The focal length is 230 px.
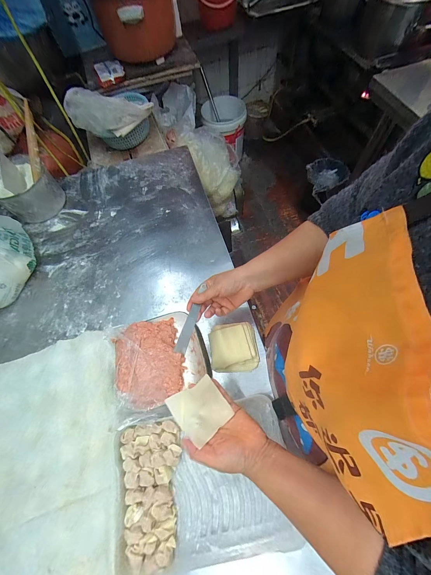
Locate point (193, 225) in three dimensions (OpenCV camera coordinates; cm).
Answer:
(-6.4, -18.0, 67.4)

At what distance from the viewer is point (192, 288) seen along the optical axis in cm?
59.3

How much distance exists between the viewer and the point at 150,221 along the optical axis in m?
0.69

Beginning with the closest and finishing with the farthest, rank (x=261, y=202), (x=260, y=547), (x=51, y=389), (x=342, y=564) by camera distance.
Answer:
1. (x=342, y=564)
2. (x=260, y=547)
3. (x=51, y=389)
4. (x=261, y=202)

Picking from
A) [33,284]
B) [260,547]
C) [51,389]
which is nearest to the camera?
[260,547]

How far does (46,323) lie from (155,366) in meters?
0.32

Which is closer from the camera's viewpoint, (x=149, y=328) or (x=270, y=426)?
(x=270, y=426)

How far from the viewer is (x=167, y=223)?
0.69m

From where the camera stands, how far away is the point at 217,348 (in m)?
0.50

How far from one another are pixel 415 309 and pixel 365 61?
4.703 feet

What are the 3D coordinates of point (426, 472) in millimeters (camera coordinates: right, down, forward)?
(142, 124, 156)

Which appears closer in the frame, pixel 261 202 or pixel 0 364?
pixel 0 364

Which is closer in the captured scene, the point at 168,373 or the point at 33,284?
the point at 168,373

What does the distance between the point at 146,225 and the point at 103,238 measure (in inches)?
5.02

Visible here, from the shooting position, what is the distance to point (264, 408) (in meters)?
0.46

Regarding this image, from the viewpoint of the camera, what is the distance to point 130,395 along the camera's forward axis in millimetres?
448

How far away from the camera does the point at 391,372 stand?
0.17m

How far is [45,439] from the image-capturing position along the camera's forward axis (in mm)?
444

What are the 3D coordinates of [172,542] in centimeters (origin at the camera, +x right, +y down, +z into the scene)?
(-7.0, 41.7, 37.9)

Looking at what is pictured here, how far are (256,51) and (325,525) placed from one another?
237.2 cm

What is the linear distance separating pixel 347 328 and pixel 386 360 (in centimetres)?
4.6

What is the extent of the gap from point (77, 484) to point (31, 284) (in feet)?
1.58

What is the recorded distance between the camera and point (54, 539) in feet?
1.25
